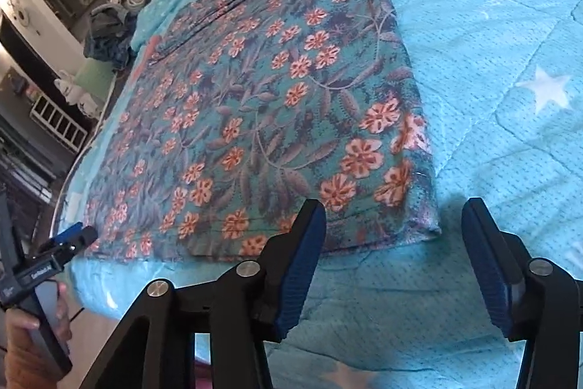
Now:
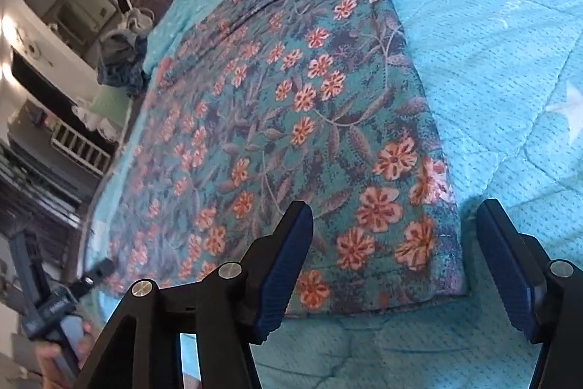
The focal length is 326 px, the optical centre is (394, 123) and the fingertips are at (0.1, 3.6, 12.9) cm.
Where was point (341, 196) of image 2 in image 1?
[328, 147]
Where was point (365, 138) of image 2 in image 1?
[355, 99]
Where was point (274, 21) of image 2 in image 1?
[274, 1]
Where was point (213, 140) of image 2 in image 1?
[206, 104]
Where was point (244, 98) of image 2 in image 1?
[240, 67]
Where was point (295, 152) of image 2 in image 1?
[288, 112]
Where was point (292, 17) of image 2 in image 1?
out of view
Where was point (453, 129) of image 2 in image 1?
[433, 95]
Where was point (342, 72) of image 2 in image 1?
[337, 46]
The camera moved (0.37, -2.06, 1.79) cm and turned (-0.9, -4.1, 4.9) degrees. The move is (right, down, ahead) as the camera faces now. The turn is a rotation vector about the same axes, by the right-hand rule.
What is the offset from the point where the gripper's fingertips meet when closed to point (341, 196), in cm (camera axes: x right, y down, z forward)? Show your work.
In image 1: (328, 147)
Lens distortion: small
With the camera's turn undone = (328, 147) rotated by (0.9, 4.1, -4.9) degrees = (354, 146)
Disparity in y = 146 - 196 = -50 px
Pixels from centre = 146 - 123 = 23 px
Depth = (focal length * move down - pixels from centre * move ahead) / disparity = (326 * (-2.06) - 23 * 1.79) / (-50) = (-671.56 - 41.17) / (-50) = -712.73 / (-50) = 14.3 cm
Right of the camera = (x - centre x) * depth / focal length = (341 - 394) * 14.3 / 326 = -2.3 cm
Down from the camera = (y - centre y) * depth / focal length = (196 - 123) * 14.3 / 326 = 3.2 cm
From the fingertips = (right, down, depth) - fingertips = (-2.3, 3.2, 14.3) - (0.1, 3.6, 12.9) = (-2.4, -0.4, 1.4) cm
Between the fingers? maybe
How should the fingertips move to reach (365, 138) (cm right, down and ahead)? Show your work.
In image 1: (355, 99)
Lens distortion: small
With the camera's turn undone = (355, 99) rotated by (0.9, 4.1, -4.9) degrees = (376, 96)
Disparity in y = 96 - 138 = -42 px
Pixels from centre = 96 - 123 = -27 px
Depth = (focal length * move down - pixels from centre * move ahead) / disparity = (326 * (-2.06) - (-27) * 1.79) / (-42) = (-671.56 - (-48.33)) / (-42) = -623.23 / (-42) = 14.8 cm
Right of the camera = (x - centre x) * depth / focal length = (365 - 394) * 14.8 / 326 = -1.3 cm
Down from the camera = (y - centre y) * depth / focal length = (138 - 123) * 14.8 / 326 = 0.7 cm
From the fingertips = (right, down, depth) - fingertips = (-1.3, 0.7, 14.8) - (0.1, 3.6, 12.9) = (-1.4, -2.9, 1.9) cm
Between the fingers? no
